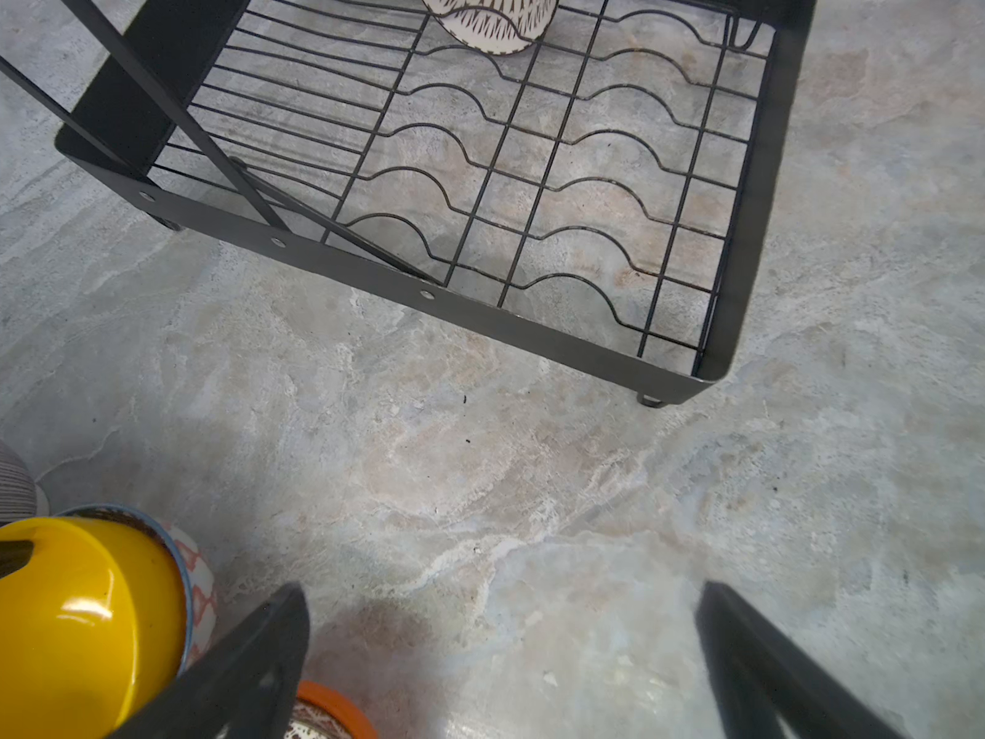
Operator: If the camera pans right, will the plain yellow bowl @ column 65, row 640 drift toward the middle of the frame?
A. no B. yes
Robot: A
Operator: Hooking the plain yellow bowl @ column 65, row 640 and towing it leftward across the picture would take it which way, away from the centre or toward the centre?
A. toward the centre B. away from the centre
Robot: B
